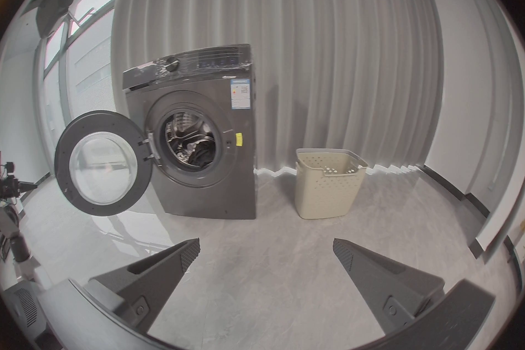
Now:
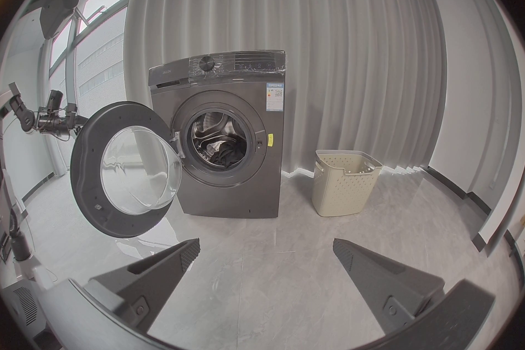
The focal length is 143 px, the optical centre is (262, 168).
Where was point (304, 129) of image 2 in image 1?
[289, 126]
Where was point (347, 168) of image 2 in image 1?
[332, 167]
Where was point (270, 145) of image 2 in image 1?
[239, 145]
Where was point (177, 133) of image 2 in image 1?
[151, 134]
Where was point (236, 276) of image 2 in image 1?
[207, 278]
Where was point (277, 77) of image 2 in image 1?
[242, 72]
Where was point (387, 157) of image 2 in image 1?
[379, 155]
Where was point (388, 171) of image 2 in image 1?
[381, 170]
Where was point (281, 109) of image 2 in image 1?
[248, 106]
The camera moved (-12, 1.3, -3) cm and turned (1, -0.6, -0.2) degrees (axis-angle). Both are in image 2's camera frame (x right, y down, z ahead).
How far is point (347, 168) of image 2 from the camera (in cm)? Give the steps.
Same point in image 1: (332, 167)
Lens distortion: too large to triangulate
Depth: about 91.5 cm
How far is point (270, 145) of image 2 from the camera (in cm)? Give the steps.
Same point in image 1: (239, 145)
Lens distortion: small
Corrected for the turn = (239, 145) rotated by (-1, 0.6, 0.2) degrees = (241, 148)
Shift in x = 241 - 270 = -29 px
Pixels from centre = 241 - 262 = -21 px
Depth = (focal length * move right - pixels from centre * move ahead) / shift = (143 * (-12) - (-21) * (-3)) / (-29) = (-1716 - 63) / (-29) = -1779 / (-29) = 61.3 cm
